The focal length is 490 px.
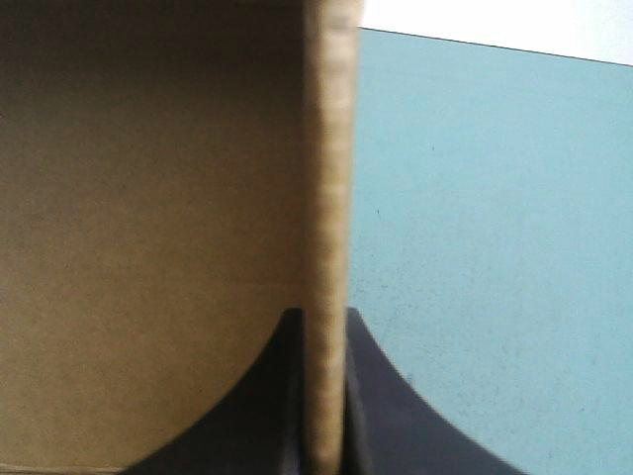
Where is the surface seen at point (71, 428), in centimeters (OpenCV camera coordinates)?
(-9.1, 8.1, 18.5)

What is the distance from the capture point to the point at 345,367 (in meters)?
0.088

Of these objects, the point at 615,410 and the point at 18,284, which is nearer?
the point at 18,284

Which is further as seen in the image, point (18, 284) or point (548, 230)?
point (548, 230)

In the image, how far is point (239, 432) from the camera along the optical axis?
0.226 ft

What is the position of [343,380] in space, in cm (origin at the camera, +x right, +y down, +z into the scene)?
(0.5, 2.9, 8.5)

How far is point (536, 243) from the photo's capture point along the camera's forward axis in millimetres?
441

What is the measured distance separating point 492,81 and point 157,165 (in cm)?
44.3

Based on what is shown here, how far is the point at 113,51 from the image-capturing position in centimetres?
15.9

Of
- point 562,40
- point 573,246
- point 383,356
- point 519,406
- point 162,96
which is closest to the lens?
point 383,356

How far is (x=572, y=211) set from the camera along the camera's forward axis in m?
0.457

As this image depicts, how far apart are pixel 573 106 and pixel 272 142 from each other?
0.455 m

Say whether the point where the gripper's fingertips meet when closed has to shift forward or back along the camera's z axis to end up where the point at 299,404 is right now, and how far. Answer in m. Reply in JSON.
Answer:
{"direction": "back", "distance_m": 0.044}

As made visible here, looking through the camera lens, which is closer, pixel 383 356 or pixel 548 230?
pixel 383 356

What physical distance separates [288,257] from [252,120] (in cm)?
4.8

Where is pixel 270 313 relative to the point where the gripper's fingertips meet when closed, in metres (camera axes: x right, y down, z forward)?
(-0.017, 0.003, 0.053)

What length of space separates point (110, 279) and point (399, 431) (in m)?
0.133

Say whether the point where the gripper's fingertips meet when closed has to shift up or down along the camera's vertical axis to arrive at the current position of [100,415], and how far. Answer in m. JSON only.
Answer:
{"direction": "down", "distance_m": 0.043}

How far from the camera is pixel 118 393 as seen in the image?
0.596 ft

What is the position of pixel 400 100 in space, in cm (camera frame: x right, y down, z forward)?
(8.6, -11.6, 49.9)

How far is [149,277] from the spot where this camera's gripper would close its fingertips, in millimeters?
78

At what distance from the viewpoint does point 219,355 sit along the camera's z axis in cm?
17.8

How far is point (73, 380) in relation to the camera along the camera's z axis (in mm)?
181

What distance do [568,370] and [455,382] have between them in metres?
0.093

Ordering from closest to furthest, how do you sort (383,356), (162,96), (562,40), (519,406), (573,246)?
(383,356)
(162,96)
(519,406)
(573,246)
(562,40)

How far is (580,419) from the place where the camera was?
38.0cm
